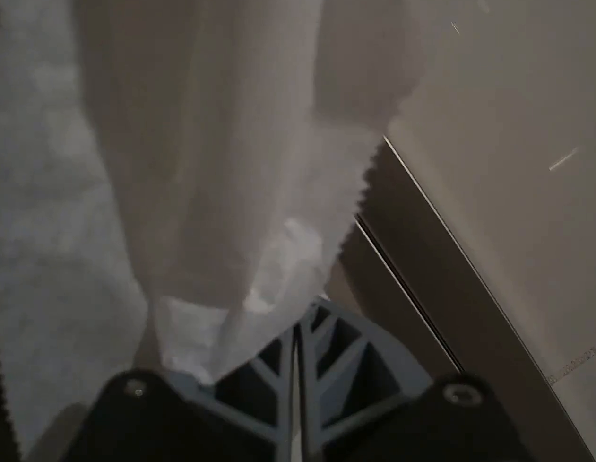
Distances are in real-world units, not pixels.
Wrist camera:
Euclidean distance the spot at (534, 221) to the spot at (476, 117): 5 centimeters
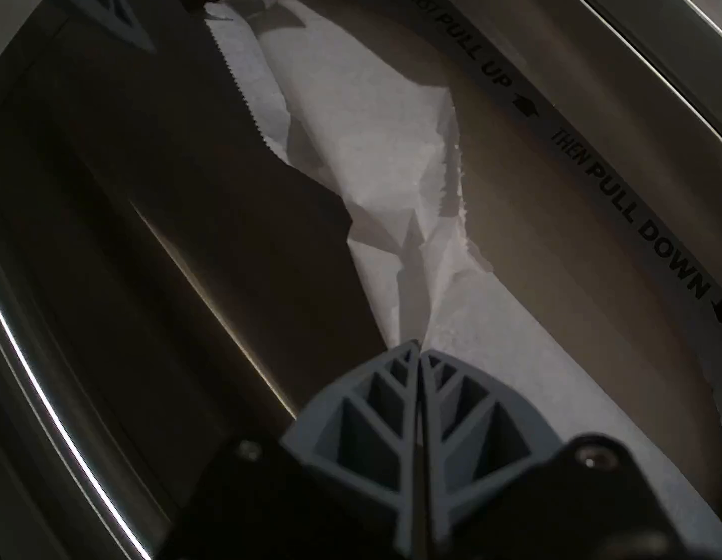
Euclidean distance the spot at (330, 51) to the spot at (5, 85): 18 centimeters
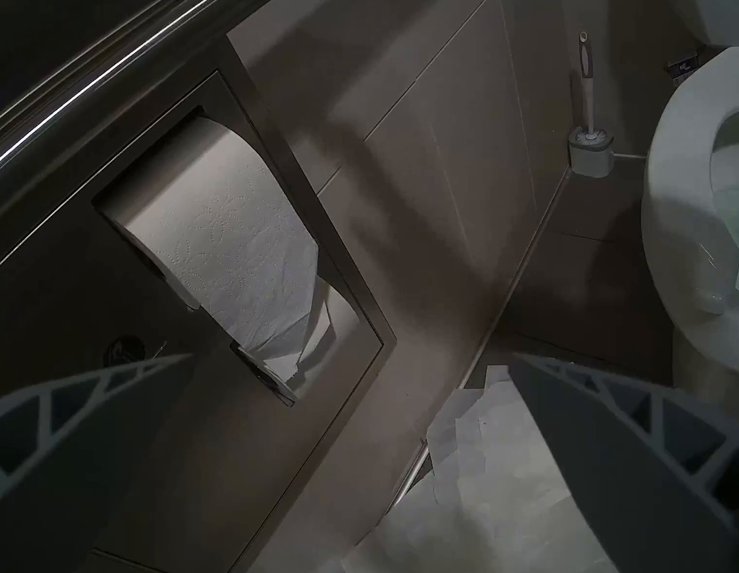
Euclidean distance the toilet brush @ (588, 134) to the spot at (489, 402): 75 centimeters
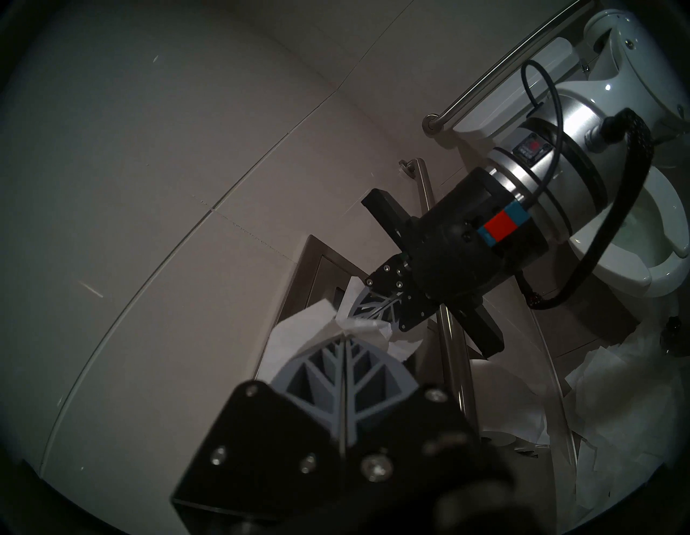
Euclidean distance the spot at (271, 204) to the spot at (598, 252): 35 centimeters
